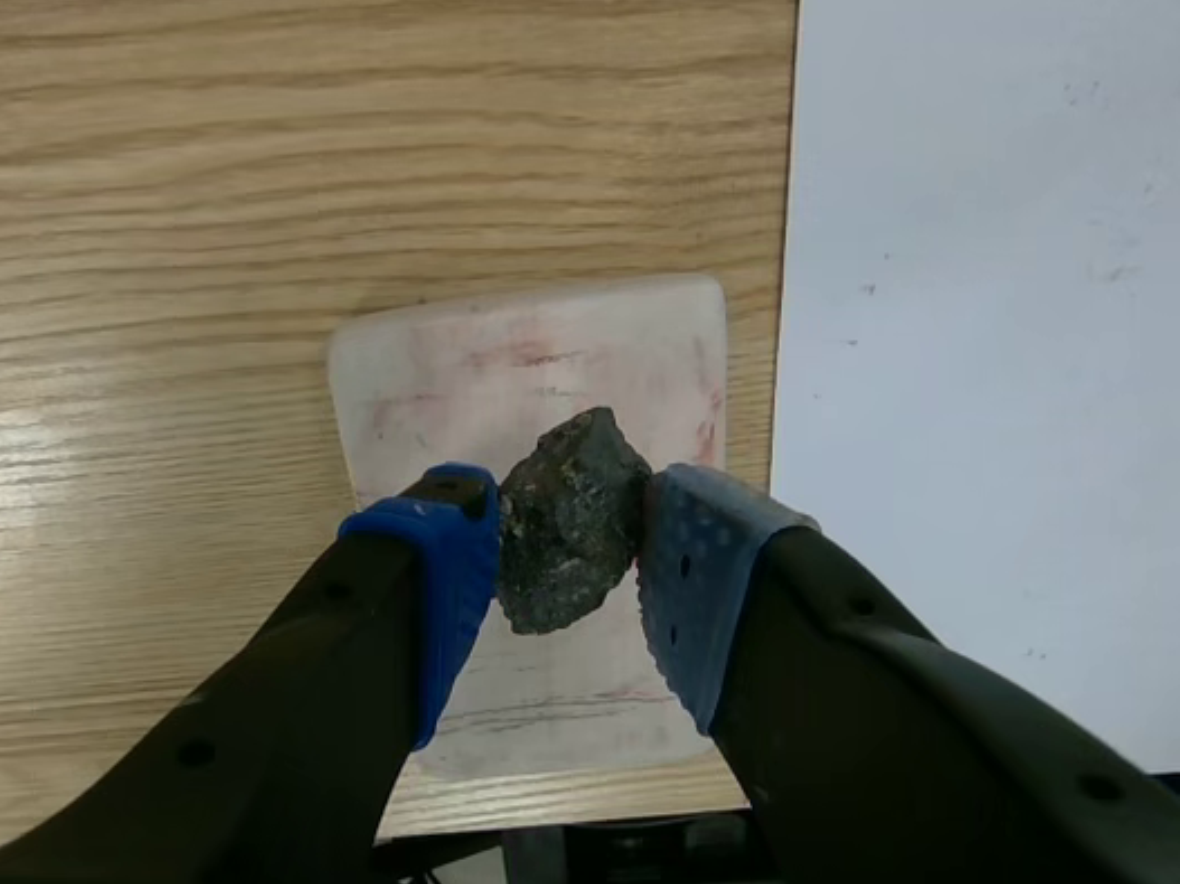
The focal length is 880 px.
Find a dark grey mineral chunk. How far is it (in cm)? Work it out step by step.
Position in the image: (569, 500)
Endpoints: (570, 623), (579, 415)
Span in pixels = √((579 - 570)² + (623 - 415)²) = 208 px
Actual span ≈ 3.4 cm
Depth = focal length × actual span / span in pixels = 880 × 3.4 / 208 = 14.4 cm
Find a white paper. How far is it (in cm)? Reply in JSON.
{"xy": [979, 377], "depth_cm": 14.8}
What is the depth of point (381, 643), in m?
0.102
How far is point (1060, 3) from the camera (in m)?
0.120
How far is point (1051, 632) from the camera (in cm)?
17.6
